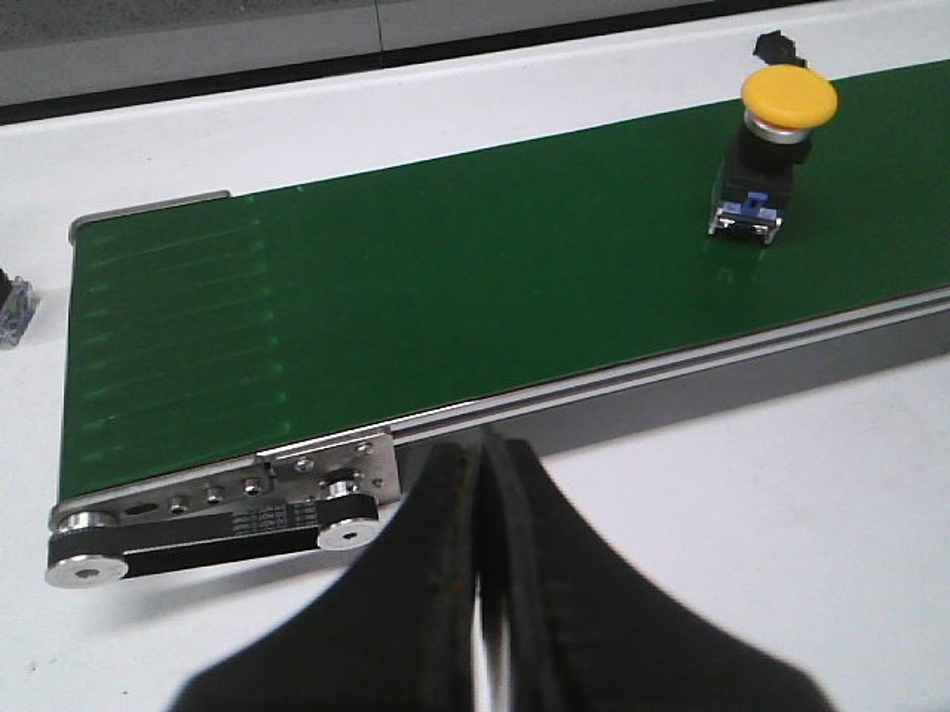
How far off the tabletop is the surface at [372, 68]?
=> About 0.0 cm.
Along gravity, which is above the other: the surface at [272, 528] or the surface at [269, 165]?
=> The surface at [272, 528].
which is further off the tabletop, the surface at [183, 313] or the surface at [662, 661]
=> The surface at [662, 661].
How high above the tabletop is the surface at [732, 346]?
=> About 6.5 cm.
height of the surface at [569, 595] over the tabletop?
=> About 25.7 cm.
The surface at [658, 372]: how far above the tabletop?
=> About 5.8 cm.
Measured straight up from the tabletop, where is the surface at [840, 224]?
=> About 7.1 cm.
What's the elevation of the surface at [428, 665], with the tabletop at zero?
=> About 26.6 cm.
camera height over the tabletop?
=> About 33.3 cm.
